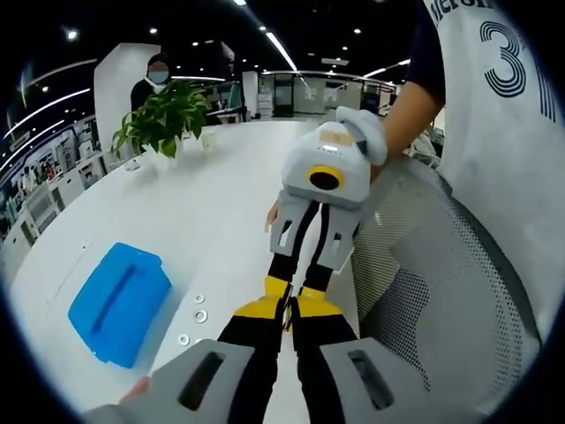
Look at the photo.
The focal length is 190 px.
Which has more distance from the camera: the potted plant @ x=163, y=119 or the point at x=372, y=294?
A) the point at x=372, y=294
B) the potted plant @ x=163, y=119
B)

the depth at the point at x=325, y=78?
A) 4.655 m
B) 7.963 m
A)

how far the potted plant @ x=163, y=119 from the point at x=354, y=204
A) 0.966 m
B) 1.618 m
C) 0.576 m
C)

